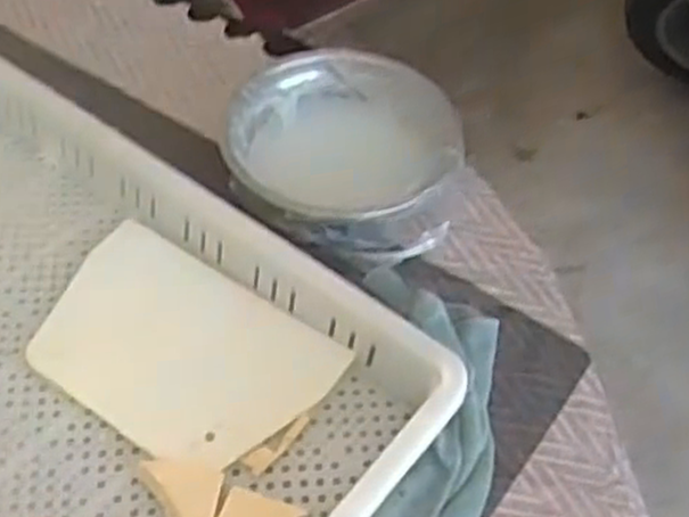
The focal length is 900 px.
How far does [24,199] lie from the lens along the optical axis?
2.080ft

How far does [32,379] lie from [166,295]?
0.097 metres

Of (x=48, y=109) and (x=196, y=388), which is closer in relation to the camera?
(x=196, y=388)

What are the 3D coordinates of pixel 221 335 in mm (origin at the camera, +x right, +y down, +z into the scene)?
(-77, 48, 566)

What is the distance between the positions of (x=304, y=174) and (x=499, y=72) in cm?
140.9

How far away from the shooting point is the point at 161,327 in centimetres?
56.7

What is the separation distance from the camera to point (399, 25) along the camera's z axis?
6.638ft

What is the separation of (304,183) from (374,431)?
20.8 cm

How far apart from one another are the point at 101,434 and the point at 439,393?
197 mm

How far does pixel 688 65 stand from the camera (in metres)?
1.646

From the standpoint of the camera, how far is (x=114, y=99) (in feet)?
2.363

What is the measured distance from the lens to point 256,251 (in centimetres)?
57.7

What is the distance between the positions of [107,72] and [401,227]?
0.927ft

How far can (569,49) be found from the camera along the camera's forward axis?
6.071ft

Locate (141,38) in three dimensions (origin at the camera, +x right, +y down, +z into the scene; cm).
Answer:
(-17.3, -18.8, 76.6)

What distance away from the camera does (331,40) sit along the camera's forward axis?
207.8 cm

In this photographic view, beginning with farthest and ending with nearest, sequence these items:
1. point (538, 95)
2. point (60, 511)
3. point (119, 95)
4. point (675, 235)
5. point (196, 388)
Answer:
point (538, 95), point (675, 235), point (119, 95), point (196, 388), point (60, 511)

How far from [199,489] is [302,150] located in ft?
0.921

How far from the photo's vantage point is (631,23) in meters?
1.712

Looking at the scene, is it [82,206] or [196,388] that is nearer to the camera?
[196,388]

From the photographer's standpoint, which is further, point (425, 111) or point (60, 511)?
point (425, 111)

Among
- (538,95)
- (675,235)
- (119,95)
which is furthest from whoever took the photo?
(538,95)

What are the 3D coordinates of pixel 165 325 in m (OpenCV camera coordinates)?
(-0.113, 0.042, 0.569)
